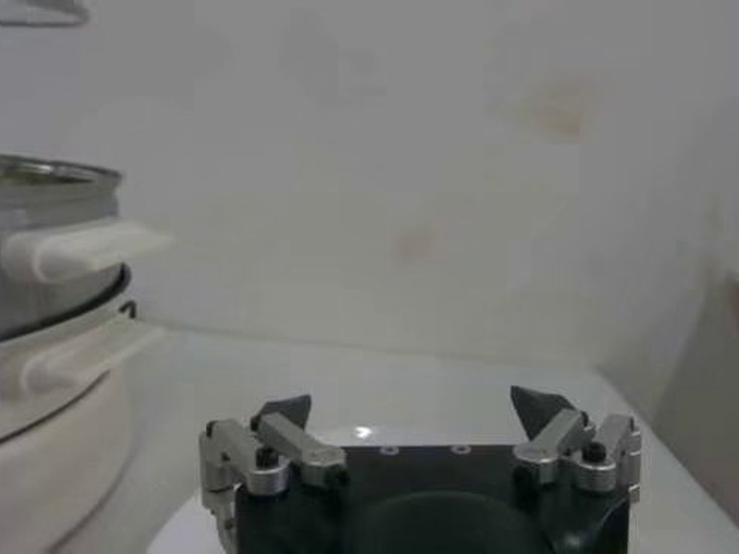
- range to point x=727, y=353: 0.617 m
- farther item, point x=596, y=109 vs point x=685, y=428: point x=685, y=428
- measured depth of point x=556, y=173: 0.577 m
- viewer distance to point x=492, y=387: 0.562 m
- camera-to-point x=419, y=261 distance: 0.614 m
- point x=515, y=238 distance from lens: 0.599 m
